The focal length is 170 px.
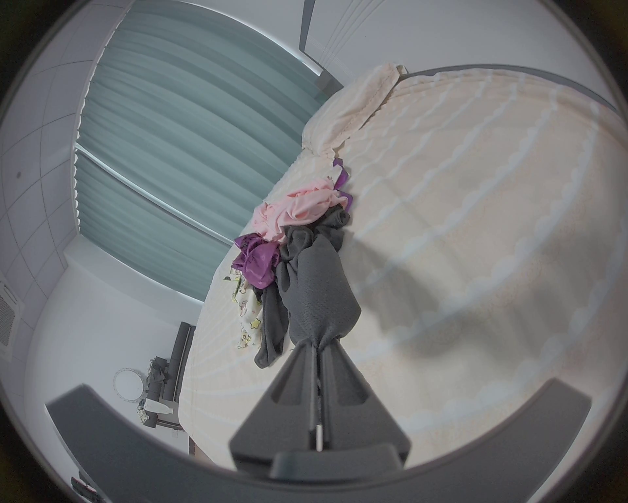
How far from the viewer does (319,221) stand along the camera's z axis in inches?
11.31

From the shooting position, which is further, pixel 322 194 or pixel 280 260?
pixel 280 260

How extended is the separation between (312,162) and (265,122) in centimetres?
95.4

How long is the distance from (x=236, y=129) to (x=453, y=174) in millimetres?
1539

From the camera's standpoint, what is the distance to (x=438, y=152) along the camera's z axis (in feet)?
0.64

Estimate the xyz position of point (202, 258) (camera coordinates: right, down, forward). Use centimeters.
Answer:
(-144.2, 8.8, 196.9)

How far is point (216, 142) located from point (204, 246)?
47.66 inches

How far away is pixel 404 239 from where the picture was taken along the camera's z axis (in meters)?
0.19

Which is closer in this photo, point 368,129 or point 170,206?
point 368,129

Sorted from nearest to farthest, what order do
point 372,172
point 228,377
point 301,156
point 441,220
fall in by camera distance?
point 441,220 < point 372,172 < point 228,377 < point 301,156

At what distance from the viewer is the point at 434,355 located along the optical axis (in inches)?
4.30

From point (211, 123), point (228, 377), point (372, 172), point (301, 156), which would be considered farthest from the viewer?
point (211, 123)

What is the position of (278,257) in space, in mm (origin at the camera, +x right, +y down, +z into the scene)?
(-62, 10, 298)

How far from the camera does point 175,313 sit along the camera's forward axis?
212.6 centimetres

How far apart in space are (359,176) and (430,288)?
27.0 cm

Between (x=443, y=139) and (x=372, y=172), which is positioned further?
(x=372, y=172)

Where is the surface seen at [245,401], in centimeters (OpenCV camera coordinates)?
(-14.5, 31.7, 27.2)

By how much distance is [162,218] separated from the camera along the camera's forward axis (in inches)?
59.43

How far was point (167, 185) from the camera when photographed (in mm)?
1300

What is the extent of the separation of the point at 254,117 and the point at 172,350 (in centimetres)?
303.3

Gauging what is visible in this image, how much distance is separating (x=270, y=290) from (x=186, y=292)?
118.01 inches

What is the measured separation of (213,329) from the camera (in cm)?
72.1

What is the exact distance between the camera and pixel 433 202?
176 mm
